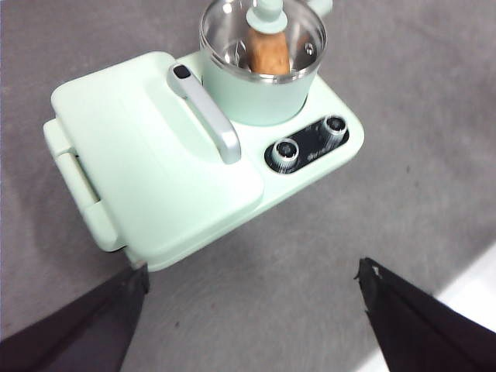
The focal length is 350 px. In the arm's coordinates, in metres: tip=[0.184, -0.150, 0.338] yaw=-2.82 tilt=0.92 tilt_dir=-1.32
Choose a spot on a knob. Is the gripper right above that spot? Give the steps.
Knob: at (333, 127)
Spot straight below the gripper: (229, 365)
Offset right in the image ≈ 0.126 m
Offset up in the image ≈ 0.276 m
Image right, in the arm's axes = (cos(yaw), sin(yaw)) = (cos(-2.82), sin(-2.82)) = (-0.949, -0.316)
Image up, in the arm's axes = (-sin(yaw), cos(yaw)) = (0.316, -0.949)
Move = offset right × image right + offset up × image up = 0.126 × (-0.949, -0.316) + 0.276 × (0.316, -0.949) = (-0.032, -0.302) m
Target = tip + move = (0.184, -0.150) + (-0.032, -0.302) = (0.152, -0.452) m
Length of the move = √((-0.032)² + (-0.302)²) = 0.304 m
Lined up (within 0.02 m)? 0.304 ≥ 0.02, so no
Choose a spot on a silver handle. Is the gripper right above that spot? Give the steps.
Silver handle: at (184, 84)
Spot straight below the gripper: (229, 365)
Offset right in the image ≈ -0.065 m
Offset up in the image ≈ 0.273 m
Image right, in the arm's axes = (cos(yaw), sin(yaw)) = (cos(-2.82), sin(-2.82)) = (-0.949, -0.316)
Image up, in the arm's axes = (-sin(yaw), cos(yaw)) = (0.316, -0.949)
Move = offset right × image right + offset up × image up = -0.065 × (-0.949, -0.316) + 0.273 × (0.316, -0.949) = (0.148, -0.239) m
Target = tip + move = (0.184, -0.150) + (0.148, -0.239) = (0.332, -0.389) m
Length of the move = √(0.148² + (-0.239)²) = 0.281 m
Lined up (within 0.02 m)? 0.281 ≥ 0.02, so no
